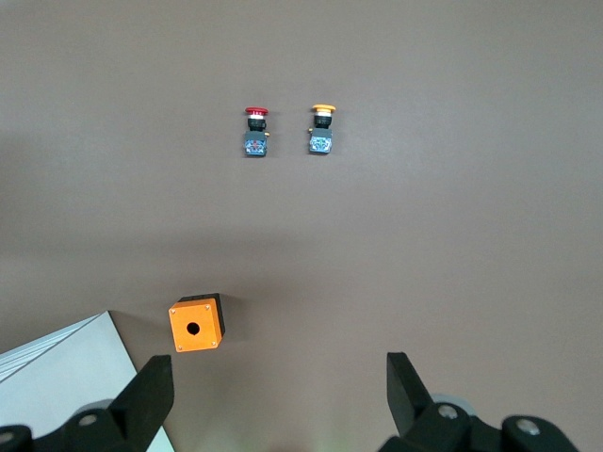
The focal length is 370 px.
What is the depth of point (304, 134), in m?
0.624
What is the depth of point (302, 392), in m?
0.689
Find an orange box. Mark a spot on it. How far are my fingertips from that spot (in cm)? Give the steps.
Where the fingertips would meet: at (279, 360), depth ≈ 16.4 cm
Orange box: at (195, 317), depth ≈ 60.6 cm
Ahead = object depth − fingertip depth = 60.6 − 16.4 = 44.2 cm
Right of the fingertips ≈ -16.9 cm
Down from the fingertips ≈ 9.1 cm
Distance = √(ahead² + right² + down²) = √(44.2² + (-16.9)² + 9.1²) = 48.2 cm
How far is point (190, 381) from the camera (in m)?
0.688
